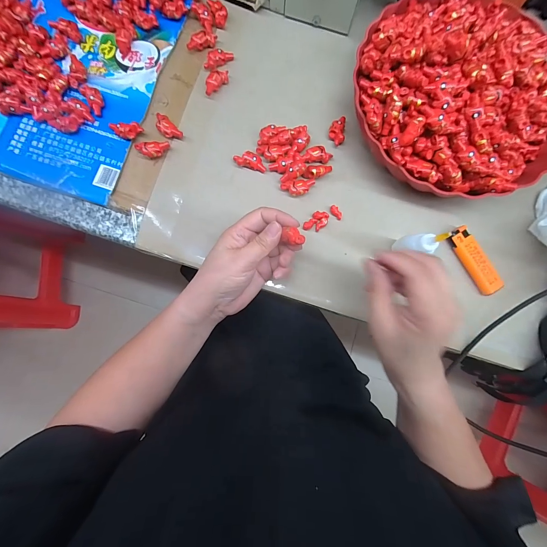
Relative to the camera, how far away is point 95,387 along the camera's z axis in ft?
0.888

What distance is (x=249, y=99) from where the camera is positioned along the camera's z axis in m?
0.339

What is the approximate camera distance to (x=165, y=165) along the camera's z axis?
324 millimetres

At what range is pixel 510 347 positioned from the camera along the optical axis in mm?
309

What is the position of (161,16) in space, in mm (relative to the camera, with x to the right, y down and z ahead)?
(-139, -318, 338)

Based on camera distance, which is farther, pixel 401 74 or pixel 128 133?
pixel 128 133

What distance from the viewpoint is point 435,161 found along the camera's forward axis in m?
0.274

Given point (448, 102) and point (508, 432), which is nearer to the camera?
point (448, 102)

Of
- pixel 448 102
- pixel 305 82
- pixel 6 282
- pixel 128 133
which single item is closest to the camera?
pixel 448 102

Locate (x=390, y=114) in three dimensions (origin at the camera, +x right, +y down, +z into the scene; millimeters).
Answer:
(116, -158, 271)

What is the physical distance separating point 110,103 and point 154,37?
0.342ft

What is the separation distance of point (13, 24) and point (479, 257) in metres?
0.590

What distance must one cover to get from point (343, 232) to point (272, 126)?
150 millimetres

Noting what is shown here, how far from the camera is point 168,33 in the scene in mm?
343

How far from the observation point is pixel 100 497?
0.612 feet

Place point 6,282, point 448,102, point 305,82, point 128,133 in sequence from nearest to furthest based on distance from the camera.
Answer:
point 448,102, point 128,133, point 305,82, point 6,282

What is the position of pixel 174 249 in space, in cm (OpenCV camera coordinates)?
(-11.5, -2.8, 31.6)

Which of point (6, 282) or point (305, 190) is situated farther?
point (6, 282)

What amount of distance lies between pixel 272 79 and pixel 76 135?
0.246 metres

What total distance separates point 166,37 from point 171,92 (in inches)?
2.87

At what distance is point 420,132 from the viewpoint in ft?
0.871

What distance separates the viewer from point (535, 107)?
26.9cm

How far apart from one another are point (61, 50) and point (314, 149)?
32.8cm
